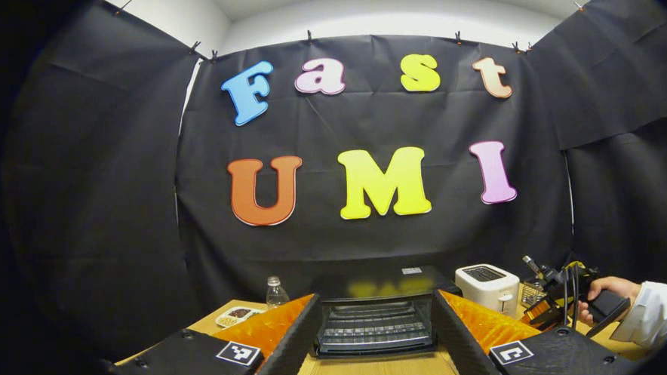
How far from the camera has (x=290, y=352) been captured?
8.4 centimetres

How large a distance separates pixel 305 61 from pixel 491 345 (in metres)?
1.229

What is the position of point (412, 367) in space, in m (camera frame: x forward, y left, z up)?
(0.332, -0.132, -0.407)

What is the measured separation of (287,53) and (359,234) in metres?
1.022

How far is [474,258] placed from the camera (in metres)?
0.734

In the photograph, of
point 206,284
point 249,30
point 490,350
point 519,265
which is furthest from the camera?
point 249,30

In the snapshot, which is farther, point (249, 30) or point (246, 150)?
point (249, 30)

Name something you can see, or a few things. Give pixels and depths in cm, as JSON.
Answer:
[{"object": "black oven", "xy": [374, 323], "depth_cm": 49.0}]

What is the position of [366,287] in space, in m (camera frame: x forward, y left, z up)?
(0.455, -0.060, -0.233)

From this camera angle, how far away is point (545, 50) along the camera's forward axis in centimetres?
65.7

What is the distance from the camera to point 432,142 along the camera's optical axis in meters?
0.874

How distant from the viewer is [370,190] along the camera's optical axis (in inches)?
33.42

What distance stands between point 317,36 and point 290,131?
681 millimetres

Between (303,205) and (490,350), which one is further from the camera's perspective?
(303,205)

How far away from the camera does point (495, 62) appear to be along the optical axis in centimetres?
83.5

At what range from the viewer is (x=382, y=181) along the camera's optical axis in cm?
85.1

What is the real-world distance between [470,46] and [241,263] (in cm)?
154.3

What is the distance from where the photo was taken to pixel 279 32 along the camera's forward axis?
111.2 cm
